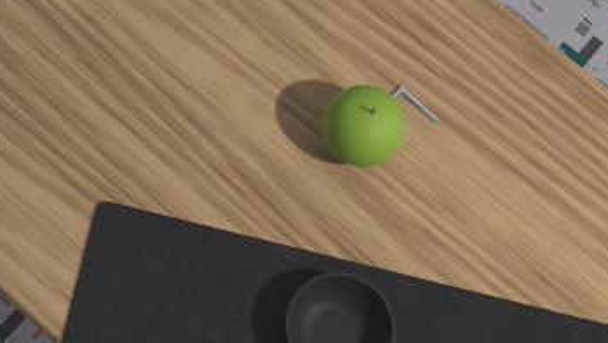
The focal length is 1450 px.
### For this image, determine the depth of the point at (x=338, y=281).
1.22 m

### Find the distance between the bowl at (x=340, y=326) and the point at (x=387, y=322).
0.04 m

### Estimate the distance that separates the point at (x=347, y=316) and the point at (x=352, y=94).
0.19 m

